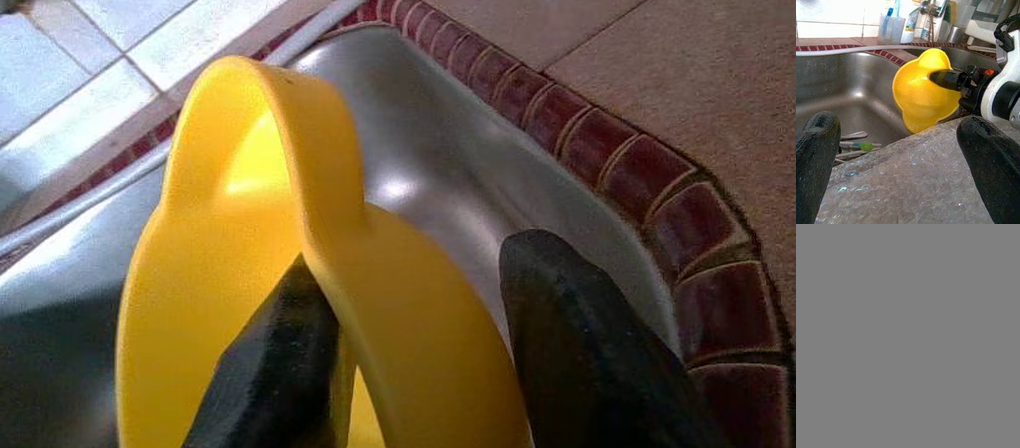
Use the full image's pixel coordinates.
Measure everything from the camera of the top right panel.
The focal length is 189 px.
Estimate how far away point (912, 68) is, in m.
0.32
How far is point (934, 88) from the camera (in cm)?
31.9
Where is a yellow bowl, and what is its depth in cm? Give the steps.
Position in the image: (920, 95)
Opposite edges: (912, 60), (939, 120)
Span in pixels = √((939 − 912)² + (120 − 60)²) = 66 px
Physical span ≈ 10.8 cm
Depth = focal length × physical span ÷ span in pixels = 189 × 10.8 ÷ 66 = 30.9 cm
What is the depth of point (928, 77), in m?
0.32
